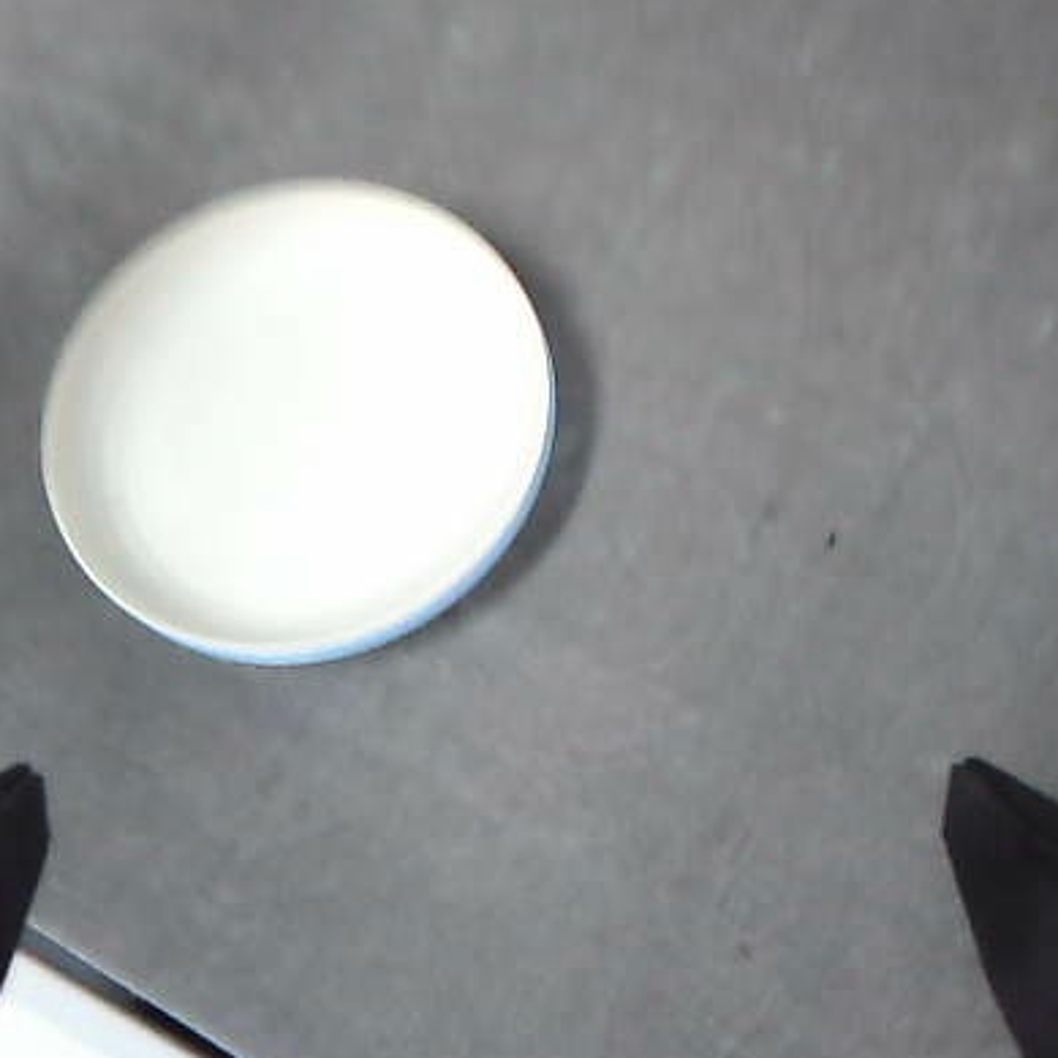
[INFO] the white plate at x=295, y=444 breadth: 20 centimeters
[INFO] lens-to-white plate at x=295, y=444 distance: 50 centimeters
